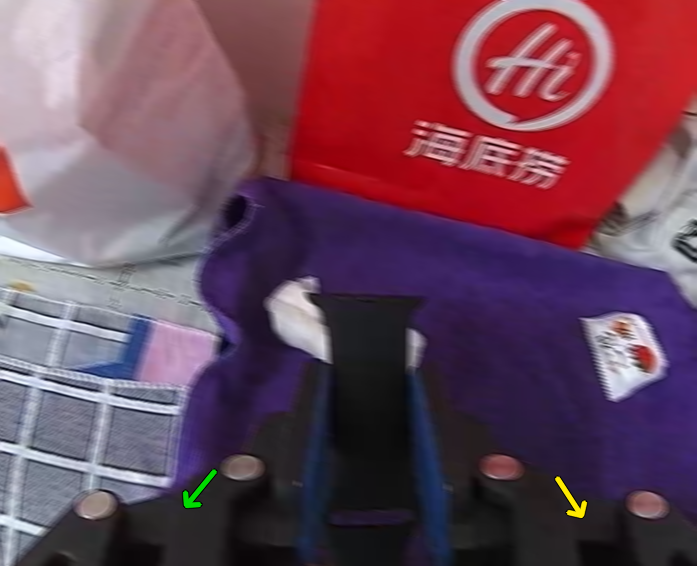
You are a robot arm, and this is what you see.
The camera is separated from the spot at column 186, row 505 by 6.7 cm.
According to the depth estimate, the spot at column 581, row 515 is 6.6 cm from the camera.
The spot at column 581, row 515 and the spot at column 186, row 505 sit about 6.3 cm from each other.
